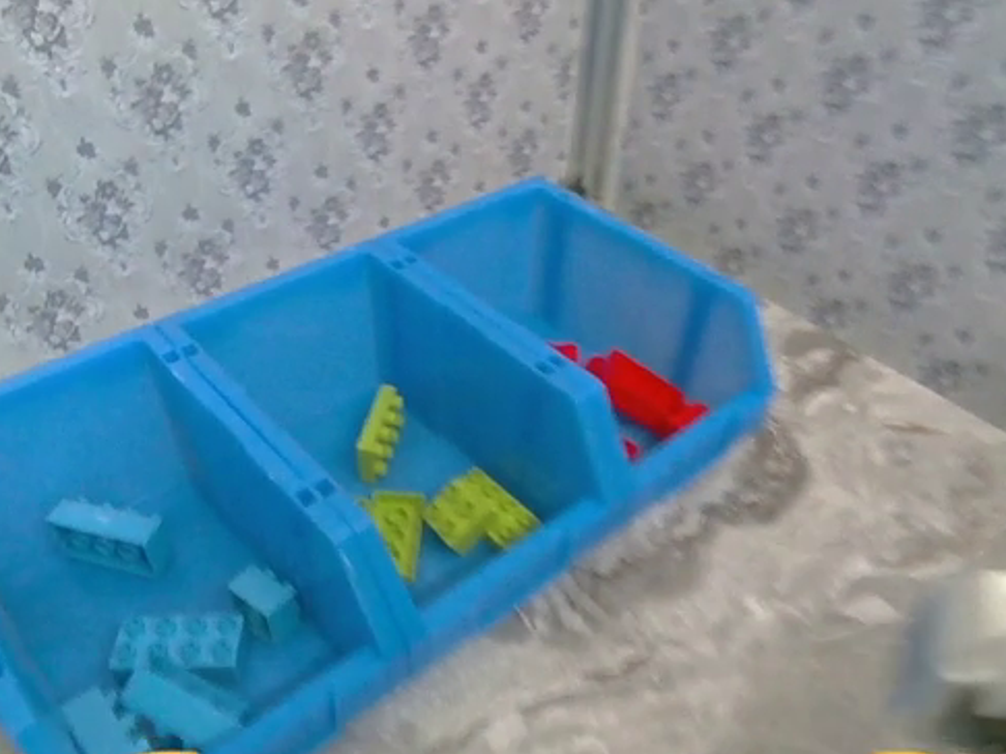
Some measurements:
> If the robot collected items in top-down order as shown in the photo, which of the light blue lego @ (127, 541) or the light blue brick @ (108, 734) would be collected earlier?
the light blue lego
> Within the frame, could more equal-width items be lined up side by side to the left of the light blue brick @ (108, 734) than to its right?
no
